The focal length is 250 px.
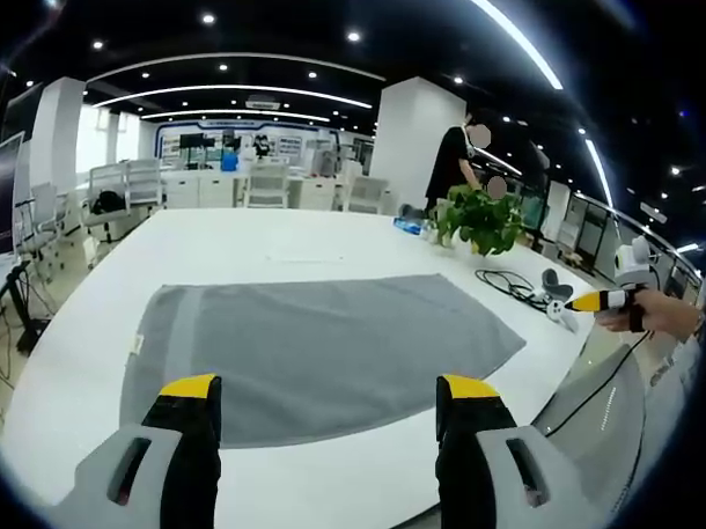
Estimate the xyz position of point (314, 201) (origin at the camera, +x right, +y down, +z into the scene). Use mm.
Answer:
(-457, -745, 2840)

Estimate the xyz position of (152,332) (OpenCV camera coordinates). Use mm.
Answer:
(-309, 106, 275)

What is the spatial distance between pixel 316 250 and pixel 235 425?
547 millimetres

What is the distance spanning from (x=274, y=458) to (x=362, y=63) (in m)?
4.373

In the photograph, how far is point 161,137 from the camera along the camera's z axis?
4546 mm

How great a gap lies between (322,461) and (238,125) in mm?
7052

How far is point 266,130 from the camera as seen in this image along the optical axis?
552.5cm

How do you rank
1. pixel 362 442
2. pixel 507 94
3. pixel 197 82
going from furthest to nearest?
pixel 197 82 → pixel 507 94 → pixel 362 442

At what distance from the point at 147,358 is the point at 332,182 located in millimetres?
2860

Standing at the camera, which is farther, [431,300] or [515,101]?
[515,101]

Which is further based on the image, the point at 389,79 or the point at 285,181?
the point at 389,79

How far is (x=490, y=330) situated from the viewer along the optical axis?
1.538 feet

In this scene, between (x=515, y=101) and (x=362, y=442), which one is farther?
(x=515, y=101)

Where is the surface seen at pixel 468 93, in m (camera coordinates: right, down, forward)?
(1.937, -2.806, 2.983)

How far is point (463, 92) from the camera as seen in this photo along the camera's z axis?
9.870 ft

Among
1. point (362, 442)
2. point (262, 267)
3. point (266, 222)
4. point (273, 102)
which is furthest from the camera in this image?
point (273, 102)

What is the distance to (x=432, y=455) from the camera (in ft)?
0.674

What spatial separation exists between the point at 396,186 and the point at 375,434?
3552mm

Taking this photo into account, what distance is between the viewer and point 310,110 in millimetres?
5582

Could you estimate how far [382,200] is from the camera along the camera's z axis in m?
3.063

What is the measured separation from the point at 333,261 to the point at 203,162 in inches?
225.60

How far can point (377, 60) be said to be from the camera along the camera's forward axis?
2820 mm

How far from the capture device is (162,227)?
2.220 feet
